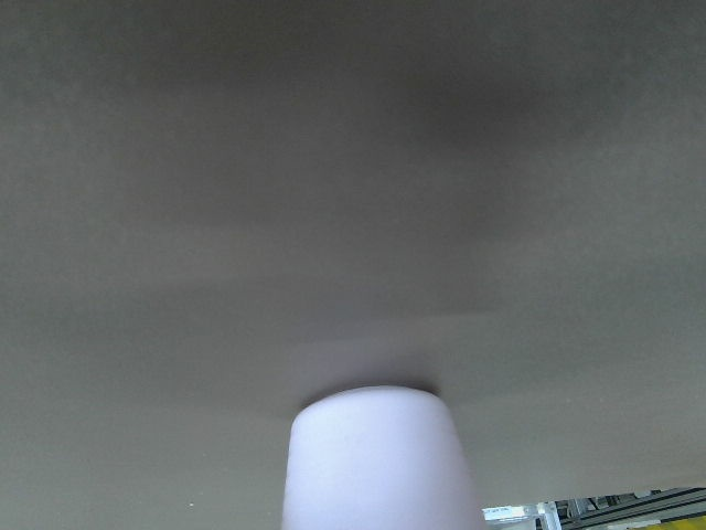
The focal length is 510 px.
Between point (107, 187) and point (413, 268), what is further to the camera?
point (413, 268)

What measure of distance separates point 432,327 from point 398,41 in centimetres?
8.5

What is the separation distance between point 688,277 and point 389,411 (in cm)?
8.8

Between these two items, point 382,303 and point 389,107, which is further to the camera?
point 382,303

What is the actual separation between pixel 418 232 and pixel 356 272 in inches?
0.67

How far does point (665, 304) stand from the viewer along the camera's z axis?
13.6 centimetres

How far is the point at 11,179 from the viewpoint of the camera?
0.073 meters

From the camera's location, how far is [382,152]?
0.077 meters

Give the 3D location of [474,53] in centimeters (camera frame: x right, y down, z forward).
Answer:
(1.5, -2.7, 6.4)

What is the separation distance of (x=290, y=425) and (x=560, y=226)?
0.138m

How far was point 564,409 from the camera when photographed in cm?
22.2

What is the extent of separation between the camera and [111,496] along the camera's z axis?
286mm

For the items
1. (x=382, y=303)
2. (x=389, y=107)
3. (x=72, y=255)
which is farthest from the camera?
(x=382, y=303)

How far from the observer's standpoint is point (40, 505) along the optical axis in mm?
290

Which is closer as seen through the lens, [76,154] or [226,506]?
[76,154]

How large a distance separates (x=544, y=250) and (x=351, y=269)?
4.0 centimetres

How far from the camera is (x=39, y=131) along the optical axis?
67mm

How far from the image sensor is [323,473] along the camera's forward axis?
149mm

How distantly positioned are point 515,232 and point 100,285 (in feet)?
0.266

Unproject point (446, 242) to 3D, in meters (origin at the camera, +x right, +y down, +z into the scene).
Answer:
(0.018, -0.005, 0.099)

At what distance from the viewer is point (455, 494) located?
0.145 metres

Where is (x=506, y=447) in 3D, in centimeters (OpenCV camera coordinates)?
(8.4, 9.9, 28.2)

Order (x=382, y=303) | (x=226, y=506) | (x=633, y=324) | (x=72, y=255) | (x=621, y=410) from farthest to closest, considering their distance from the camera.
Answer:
(x=226, y=506) → (x=621, y=410) → (x=633, y=324) → (x=382, y=303) → (x=72, y=255)
